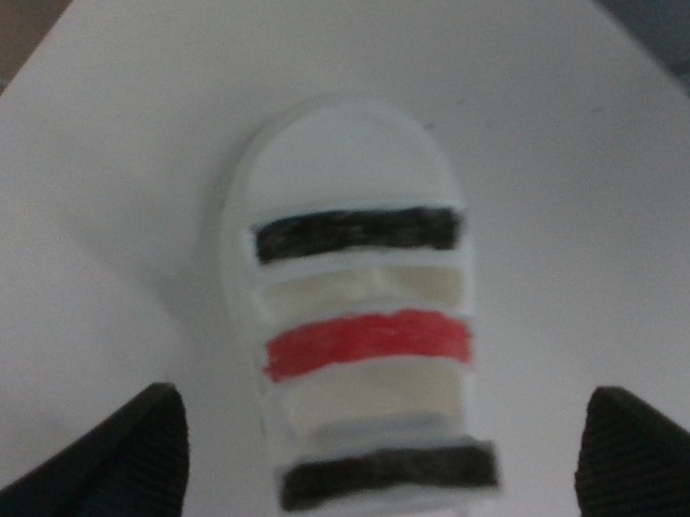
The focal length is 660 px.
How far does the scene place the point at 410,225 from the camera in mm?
130

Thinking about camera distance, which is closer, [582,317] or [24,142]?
[24,142]

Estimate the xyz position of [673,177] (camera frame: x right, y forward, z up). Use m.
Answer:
(0.093, 0.189, 0.023)

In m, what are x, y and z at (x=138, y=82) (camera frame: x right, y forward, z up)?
(-0.052, 0.168, 0.044)

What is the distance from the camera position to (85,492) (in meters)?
0.080

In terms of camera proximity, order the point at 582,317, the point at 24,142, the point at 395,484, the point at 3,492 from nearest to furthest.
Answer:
the point at 3,492
the point at 395,484
the point at 24,142
the point at 582,317

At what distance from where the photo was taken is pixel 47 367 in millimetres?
172

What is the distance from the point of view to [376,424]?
0.412 ft

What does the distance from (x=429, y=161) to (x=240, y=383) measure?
80mm

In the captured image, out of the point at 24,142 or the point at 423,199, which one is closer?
the point at 423,199

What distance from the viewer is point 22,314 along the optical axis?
16.9 cm

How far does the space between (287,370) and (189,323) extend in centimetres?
5.6

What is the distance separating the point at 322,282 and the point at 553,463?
0.106 metres

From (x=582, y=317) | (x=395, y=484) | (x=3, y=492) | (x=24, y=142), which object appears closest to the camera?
(x=3, y=492)

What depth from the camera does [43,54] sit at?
0.165 metres

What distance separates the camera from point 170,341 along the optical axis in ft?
0.572

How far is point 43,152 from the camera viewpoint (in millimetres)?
167

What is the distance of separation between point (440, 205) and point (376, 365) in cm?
3.4

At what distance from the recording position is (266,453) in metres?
0.182

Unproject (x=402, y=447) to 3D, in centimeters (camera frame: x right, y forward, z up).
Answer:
(1.1, 12.4, -3.6)

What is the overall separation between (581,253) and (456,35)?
0.070 metres
